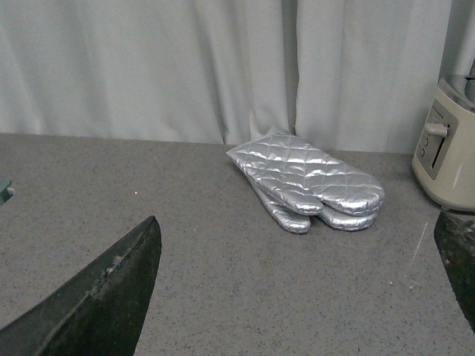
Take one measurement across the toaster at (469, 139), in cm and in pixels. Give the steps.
Actual span ≈ 22.5 cm
Edges: (469, 76), (469, 210)
Span in the image = 210 − 76 = 134 px
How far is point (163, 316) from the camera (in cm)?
37.3
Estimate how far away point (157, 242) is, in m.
0.10
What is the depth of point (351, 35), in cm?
57.7
